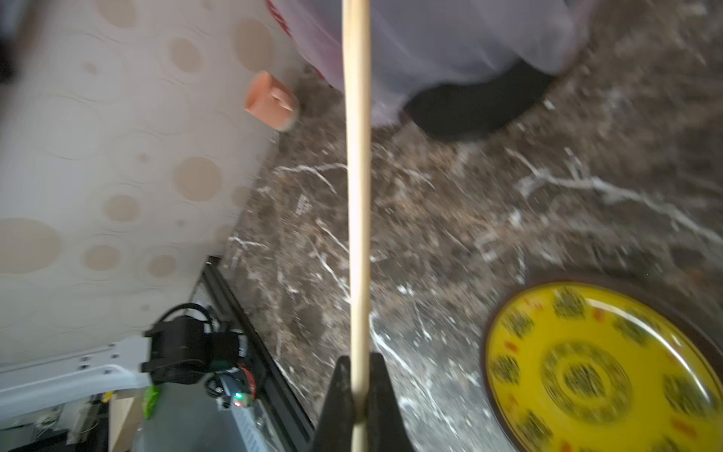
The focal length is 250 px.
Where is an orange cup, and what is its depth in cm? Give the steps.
Pixel: (272, 104)
Endpoints: (249, 86), (296, 118)
Apparent size = √((296 - 249)² + (118 - 86)²) = 57 px
Physical size ≈ 12.3 cm
Distance from the camera = focal length × physical size / apparent size = 250 × 12.3 / 57 = 53.9 cm
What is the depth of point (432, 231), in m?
0.317
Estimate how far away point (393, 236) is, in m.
0.349
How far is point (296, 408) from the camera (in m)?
0.376
